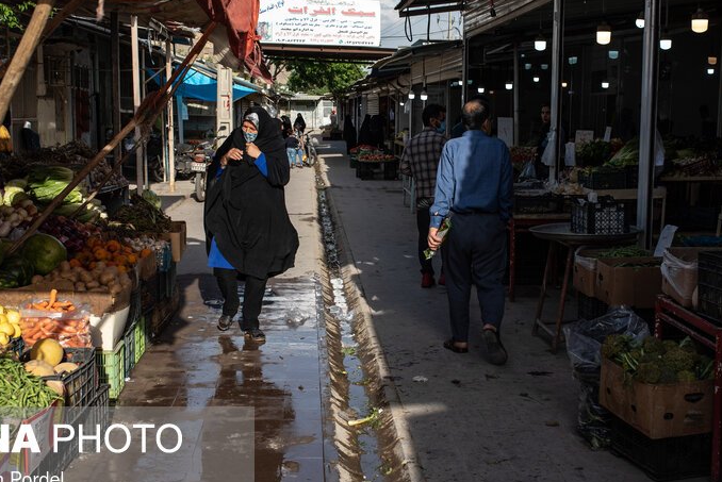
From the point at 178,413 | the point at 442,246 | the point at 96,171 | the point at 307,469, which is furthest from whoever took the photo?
the point at 96,171

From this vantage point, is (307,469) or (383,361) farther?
(383,361)

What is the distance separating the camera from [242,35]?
5.36m

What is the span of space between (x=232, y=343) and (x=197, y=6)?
2974mm

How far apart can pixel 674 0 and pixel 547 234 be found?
10.8 metres

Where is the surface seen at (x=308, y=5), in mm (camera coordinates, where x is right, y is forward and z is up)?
(-2299, 37439, 10365)

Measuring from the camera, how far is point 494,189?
22.2 ft

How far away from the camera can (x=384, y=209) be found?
18886mm

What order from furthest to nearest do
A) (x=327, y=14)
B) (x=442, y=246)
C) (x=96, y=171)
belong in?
(x=327, y=14), (x=96, y=171), (x=442, y=246)

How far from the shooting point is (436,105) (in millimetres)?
9564

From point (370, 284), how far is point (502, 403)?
15.2 feet

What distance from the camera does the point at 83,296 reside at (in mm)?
5842

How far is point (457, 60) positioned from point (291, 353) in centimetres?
1383

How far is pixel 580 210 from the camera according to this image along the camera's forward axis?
735 centimetres

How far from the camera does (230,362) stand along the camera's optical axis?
7.08 m

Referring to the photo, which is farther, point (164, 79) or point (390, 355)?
point (164, 79)

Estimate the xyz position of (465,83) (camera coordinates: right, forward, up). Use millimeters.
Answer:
(2100, 16770, 3150)

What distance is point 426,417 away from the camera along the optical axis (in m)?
5.77

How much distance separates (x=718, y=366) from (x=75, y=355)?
12.1ft

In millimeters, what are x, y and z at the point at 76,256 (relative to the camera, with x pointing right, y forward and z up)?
(-2326, 7067, -132)

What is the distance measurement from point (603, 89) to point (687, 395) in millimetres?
19624

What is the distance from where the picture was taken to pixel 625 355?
478cm

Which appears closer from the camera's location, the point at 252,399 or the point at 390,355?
the point at 252,399
